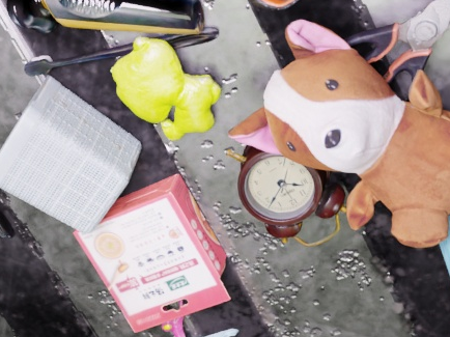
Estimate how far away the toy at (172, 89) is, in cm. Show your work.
Edges: (120, 57), (211, 128)
Physical span ≈ 10.3 cm
Apparent span = √((211 − 120)² + (128 − 57)²) = 115 px
Focal length ≈ 950 px
Depth = focal length × physical span ÷ apparent span = 950 × 10.3 ÷ 115 = 85.1 cm
